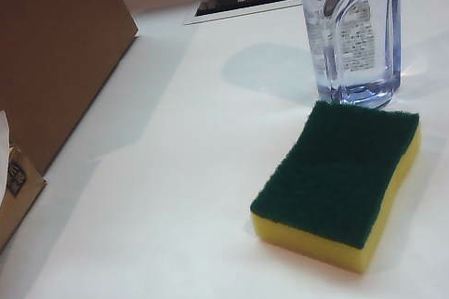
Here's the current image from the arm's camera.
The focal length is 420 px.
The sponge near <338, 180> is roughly 70 mm across.
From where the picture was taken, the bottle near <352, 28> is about 268 mm away.
